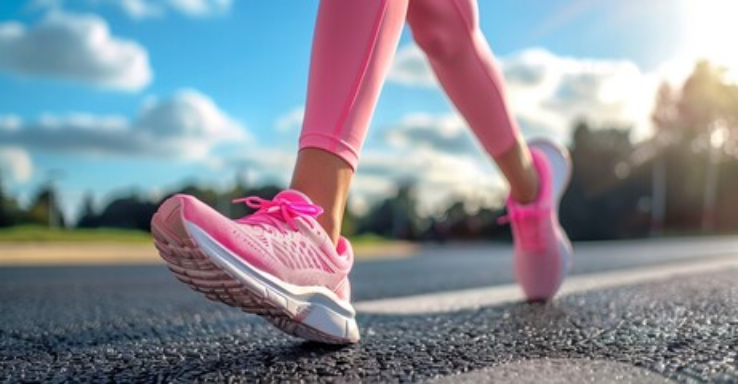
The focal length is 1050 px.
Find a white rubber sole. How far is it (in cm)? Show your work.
Pixel: (253, 287)
Opposite edges: (154, 237), (357, 338)
Span in the image = √((357 - 154)² + (338 - 237)²) = 227 px
True span ≈ 24.6 cm
Depth = focal length × true span / span in the image = 1050 × 24.6 / 227 = 113.8 cm
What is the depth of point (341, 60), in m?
1.266
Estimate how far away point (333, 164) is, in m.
1.240
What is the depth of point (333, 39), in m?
1.271
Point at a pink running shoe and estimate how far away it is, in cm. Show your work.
Pixel: (263, 263)
Opposite edges: (154, 215), (354, 311)
Span in the image = √((354 - 154)² + (311 - 215)²) = 222 px
True span ≈ 24.9 cm
Depth = focal length × true span / span in the image = 1050 × 24.9 / 222 = 117.8 cm
